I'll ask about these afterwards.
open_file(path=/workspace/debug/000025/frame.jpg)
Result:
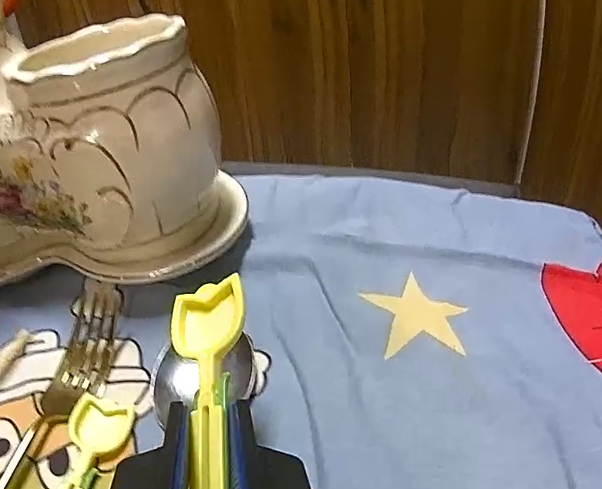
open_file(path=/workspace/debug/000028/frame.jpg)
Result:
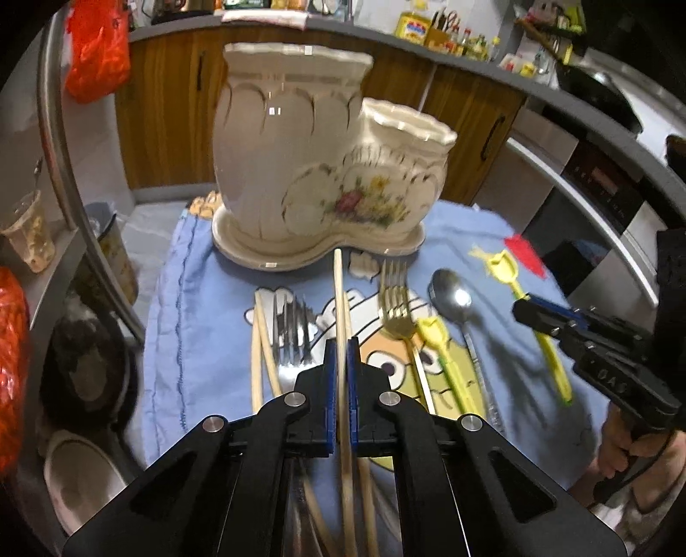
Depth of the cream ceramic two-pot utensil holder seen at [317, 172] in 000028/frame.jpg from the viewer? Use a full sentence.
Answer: In camera coordinates, the cream ceramic two-pot utensil holder seen at [317, 172] in 000028/frame.jpg has a depth of 12.8 cm.
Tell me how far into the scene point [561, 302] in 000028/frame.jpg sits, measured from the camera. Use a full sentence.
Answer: Along the camera's viewing axis, point [561, 302] in 000028/frame.jpg is 26.5 cm out.
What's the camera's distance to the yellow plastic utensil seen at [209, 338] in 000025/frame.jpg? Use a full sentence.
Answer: Measured from the camera, the yellow plastic utensil seen at [209, 338] in 000025/frame.jpg is 13.1 cm away.
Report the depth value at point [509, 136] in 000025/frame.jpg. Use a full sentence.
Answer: In camera coordinates, point [509, 136] in 000025/frame.jpg has a depth of 98.1 cm.
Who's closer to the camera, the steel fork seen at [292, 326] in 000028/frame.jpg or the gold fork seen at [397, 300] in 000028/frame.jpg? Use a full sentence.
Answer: Of the steel fork seen at [292, 326] in 000028/frame.jpg and the gold fork seen at [397, 300] in 000028/frame.jpg, the lower depth value goes to the steel fork.
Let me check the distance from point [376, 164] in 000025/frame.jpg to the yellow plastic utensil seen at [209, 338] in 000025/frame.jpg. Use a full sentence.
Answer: Point [376, 164] in 000025/frame.jpg and the yellow plastic utensil seen at [209, 338] in 000025/frame.jpg sit about 101.6 cm from each other.
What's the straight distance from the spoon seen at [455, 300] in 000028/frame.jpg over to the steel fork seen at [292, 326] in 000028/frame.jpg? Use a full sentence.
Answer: Measured point to point, the spoon seen at [455, 300] in 000028/frame.jpg and the steel fork seen at [292, 326] in 000028/frame.jpg are 13.6 cm apart.
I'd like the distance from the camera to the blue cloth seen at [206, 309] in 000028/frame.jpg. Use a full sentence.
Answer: The distance from the camera to the blue cloth seen at [206, 309] in 000028/frame.jpg comes out to 15.9 cm.
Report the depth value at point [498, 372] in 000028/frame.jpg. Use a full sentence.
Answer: The photo places point [498, 372] in 000028/frame.jpg at a depth of 17.8 cm.
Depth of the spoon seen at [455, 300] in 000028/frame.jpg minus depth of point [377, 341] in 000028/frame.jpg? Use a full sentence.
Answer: Taking point [377, 341] in 000028/frame.jpg as the reference, the spoon seen at [455, 300] in 000028/frame.jpg is farther away by 3.4 cm.
